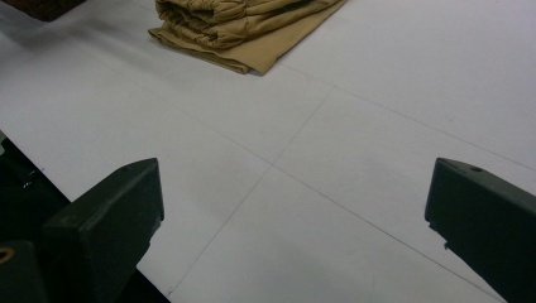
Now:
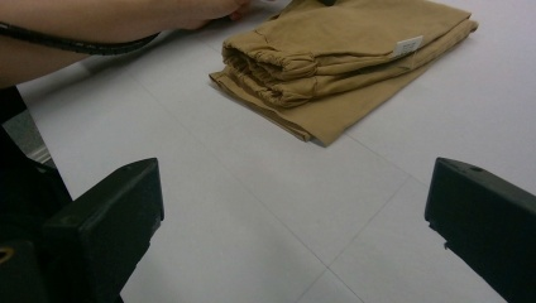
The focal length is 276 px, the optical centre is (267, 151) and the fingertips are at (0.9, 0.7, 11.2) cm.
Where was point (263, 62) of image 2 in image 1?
[196, 10]
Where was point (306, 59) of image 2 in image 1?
[234, 1]
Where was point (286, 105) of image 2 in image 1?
[223, 46]
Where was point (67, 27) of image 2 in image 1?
out of view
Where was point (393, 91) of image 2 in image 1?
[317, 23]
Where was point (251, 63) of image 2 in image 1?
[186, 15]
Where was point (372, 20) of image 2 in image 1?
out of view
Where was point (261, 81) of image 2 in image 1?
[197, 29]
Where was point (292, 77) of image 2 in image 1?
[224, 19]
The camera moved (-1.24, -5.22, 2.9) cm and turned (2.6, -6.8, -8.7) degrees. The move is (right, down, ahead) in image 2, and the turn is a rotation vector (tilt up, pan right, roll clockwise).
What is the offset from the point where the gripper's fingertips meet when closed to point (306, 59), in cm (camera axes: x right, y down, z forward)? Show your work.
Same point in image 1: (234, 1)
Lens distortion: small
Without the rotation = (234, 1) rotated by (-2.6, 6.8, 8.7) degrees = (289, 16)
Parallax in y = 16 - 59 = -43 px
Pixels from centre = 16 - 151 = -135 px
Depth = (focal length * move down - pixels from centre * move ahead) / parallax = (276 * (-5.22) - (-135) * 2.9) / (-43) = (-1440.72 - (-391.5)) / (-43) = -1049.22 / (-43) = 24.4 cm
Right of the camera = (x - centre x) * depth / focal length = (306 - 267) * 24.4 / 276 = 3.4 cm
Down from the camera = (y - centre y) * depth / focal length = (59 - 151) * 24.4 / 276 = -8.1 cm
From the fingertips = (right, down, depth) - fingertips = (3.4, -8.1, 24.4) - (0.9, 0.7, 11.2) = (2.5, -8.8, 13.2) cm
Between the fingers? no
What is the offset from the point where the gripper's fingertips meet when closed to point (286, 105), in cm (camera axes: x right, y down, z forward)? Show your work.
Same point in image 1: (223, 46)
Lens distortion: small
Without the rotation = (223, 46) rotated by (-2.6, 6.8, 8.7) degrees = (271, 58)
Parallax in y = 58 - 105 = -47 px
Pixels from centre = 58 - 151 = -93 px
Depth = (focal length * move down - pixels from centre * move ahead) / parallax = (276 * (-5.22) - (-93) * 2.9) / (-47) = (-1440.72 - (-269.7)) / (-47) = -1171.02 / (-47) = 24.9 cm
Right of the camera = (x - centre x) * depth / focal length = (286 - 267) * 24.9 / 276 = 1.7 cm
Down from the camera = (y - centre y) * depth / focal length = (105 - 151) * 24.9 / 276 = -4.1 cm
From the fingertips = (right, down, depth) - fingertips = (1.7, -4.1, 24.9) - (0.9, 0.7, 11.2) = (0.8, -4.8, 13.7) cm
Between the fingers? no
